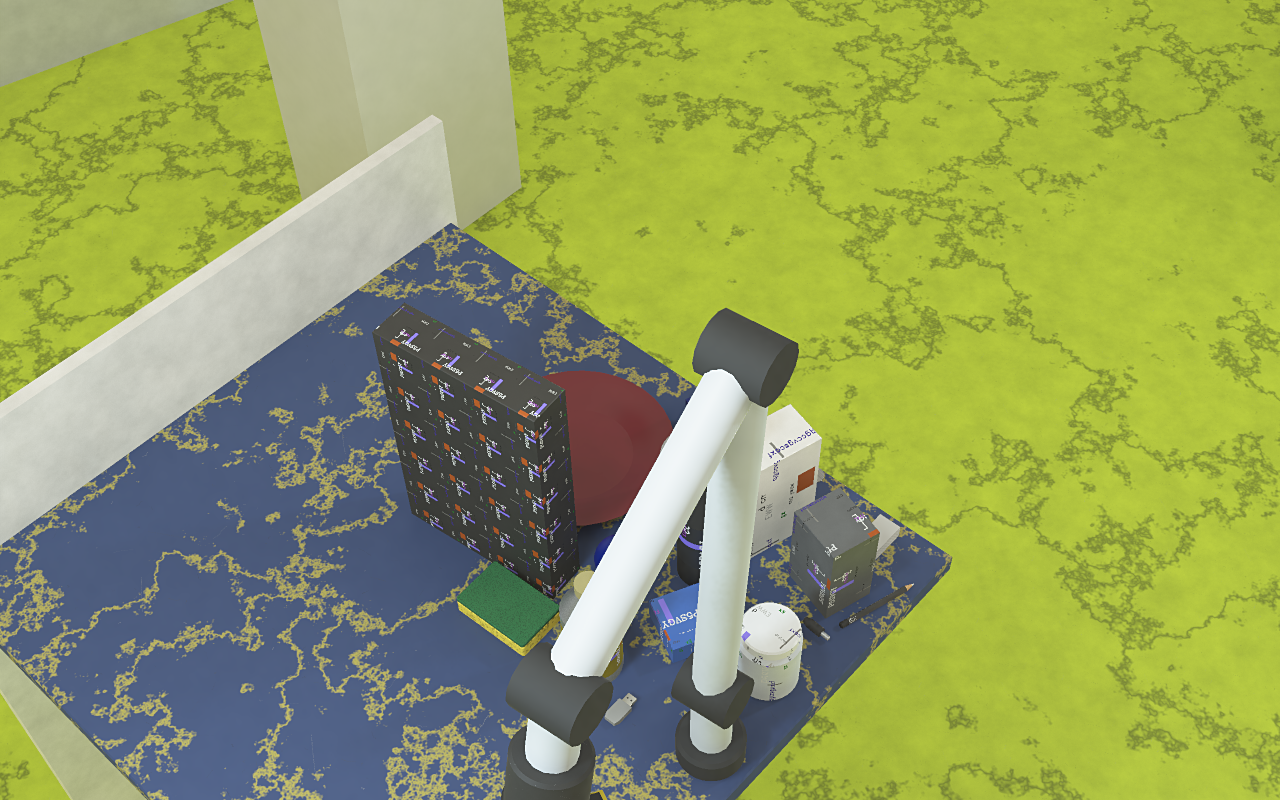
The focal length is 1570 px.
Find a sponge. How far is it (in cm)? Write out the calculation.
Location: (509, 608)
Endpoints: (490, 632), (526, 583)
Span in pixels = √((526 − 490)² + (632 − 583)²) = 61 px
Real span ≈ 7.0 cm
Depth = focal length × real span ÷ span in pixels = 1570 × 7.0 ÷ 61 = 180.2 cm
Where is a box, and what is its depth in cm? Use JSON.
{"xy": [481, 447], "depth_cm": 165.6}
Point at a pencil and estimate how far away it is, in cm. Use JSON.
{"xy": [874, 606], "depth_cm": 177.7}
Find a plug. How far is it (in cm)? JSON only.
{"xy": [815, 628], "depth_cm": 175.6}
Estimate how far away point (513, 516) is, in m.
1.719
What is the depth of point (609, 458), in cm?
192.4
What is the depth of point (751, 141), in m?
3.534
